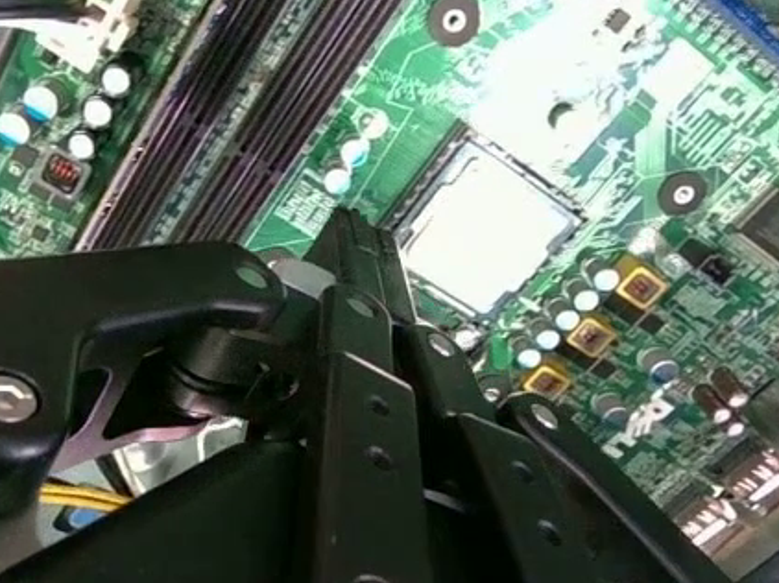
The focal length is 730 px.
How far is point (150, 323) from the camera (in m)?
0.10
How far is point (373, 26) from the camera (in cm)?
16.3
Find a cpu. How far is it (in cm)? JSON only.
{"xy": [486, 227], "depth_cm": 18.5}
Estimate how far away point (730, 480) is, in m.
0.23
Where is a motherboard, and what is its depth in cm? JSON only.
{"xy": [744, 126], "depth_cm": 17.8}
